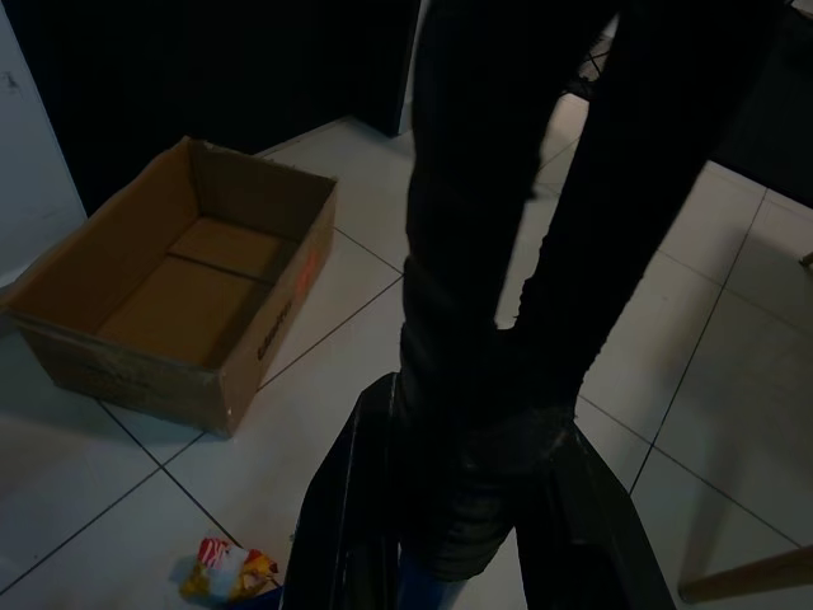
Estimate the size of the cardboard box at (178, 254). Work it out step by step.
Actual span ≈ 47.3 cm
Endpoints: (103, 398), (233, 152)
Span in the image = √((233 - 103)² + (398 - 152)²) = 278 px
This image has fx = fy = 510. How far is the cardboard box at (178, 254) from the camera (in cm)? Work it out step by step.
Distance from the camera = focal length × actual span / span in the image = 510 × 47.3 / 278 = 86.8 cm
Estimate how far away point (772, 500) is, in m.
0.893
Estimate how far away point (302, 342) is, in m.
0.915
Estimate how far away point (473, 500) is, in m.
0.068
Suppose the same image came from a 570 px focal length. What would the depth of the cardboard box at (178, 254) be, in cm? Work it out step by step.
Distance from the camera = focal length × actual span / span in the image = 570 × 47.3 / 278 = 97.0 cm
